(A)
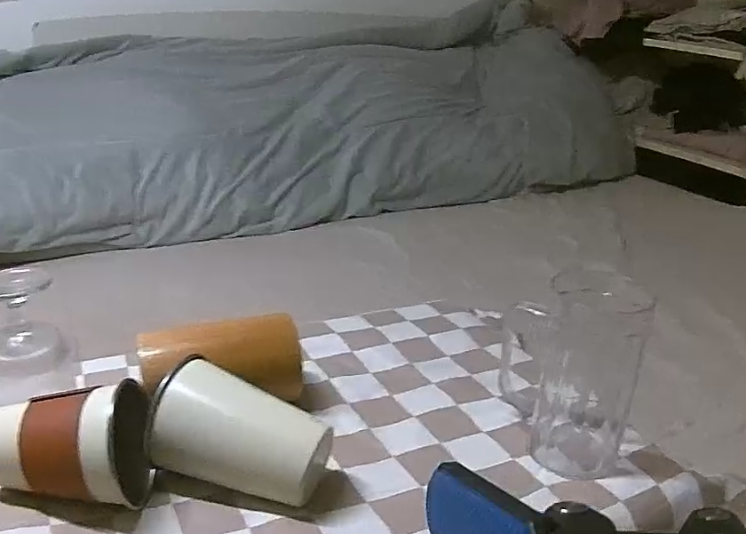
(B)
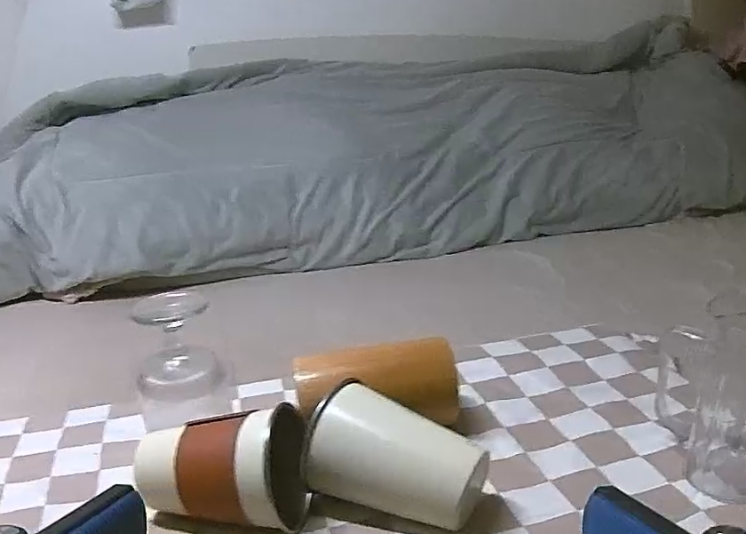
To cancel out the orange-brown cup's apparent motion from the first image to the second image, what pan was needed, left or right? Right
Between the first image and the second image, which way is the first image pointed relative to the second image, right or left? Right
